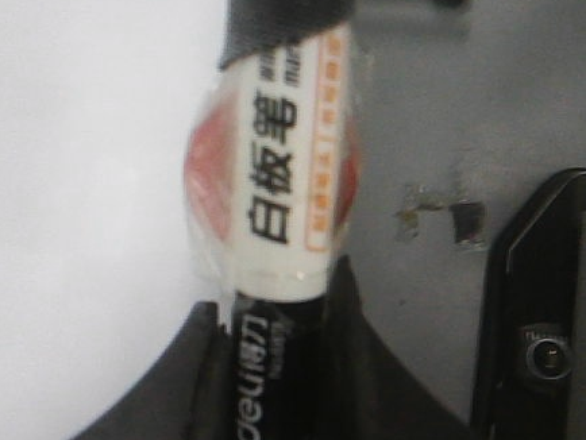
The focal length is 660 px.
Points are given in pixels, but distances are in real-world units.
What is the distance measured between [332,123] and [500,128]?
979mm

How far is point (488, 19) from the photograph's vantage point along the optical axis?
1.055 metres

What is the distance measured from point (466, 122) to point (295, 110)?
978 mm

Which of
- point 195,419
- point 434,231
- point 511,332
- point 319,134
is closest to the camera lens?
point 195,419

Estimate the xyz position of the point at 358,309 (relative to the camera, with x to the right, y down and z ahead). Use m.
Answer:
(0.011, 0.015, 0.115)

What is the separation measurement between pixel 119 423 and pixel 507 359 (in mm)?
875

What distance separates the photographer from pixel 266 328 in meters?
0.110

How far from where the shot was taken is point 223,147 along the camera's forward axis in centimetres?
11.1

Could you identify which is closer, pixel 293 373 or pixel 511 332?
pixel 293 373

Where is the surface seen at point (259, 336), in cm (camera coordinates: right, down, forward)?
(-0.6, 1.9, 11.1)

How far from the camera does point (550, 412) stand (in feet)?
2.691

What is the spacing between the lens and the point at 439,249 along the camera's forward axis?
1.010 meters

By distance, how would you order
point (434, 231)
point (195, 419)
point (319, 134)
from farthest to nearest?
point (434, 231) > point (319, 134) > point (195, 419)

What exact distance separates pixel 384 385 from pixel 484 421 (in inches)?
35.28

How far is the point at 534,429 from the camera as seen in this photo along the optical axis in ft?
2.747

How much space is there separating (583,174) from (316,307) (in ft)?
2.807

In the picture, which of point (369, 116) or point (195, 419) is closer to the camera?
point (195, 419)

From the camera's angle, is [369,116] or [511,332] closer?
[511,332]

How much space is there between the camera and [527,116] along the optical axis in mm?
1022

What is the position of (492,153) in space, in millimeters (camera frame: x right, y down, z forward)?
(304, -103, 1021)

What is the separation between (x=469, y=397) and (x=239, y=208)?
3.092 feet

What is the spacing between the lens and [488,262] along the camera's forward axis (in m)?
0.994

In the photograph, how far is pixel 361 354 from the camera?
102mm
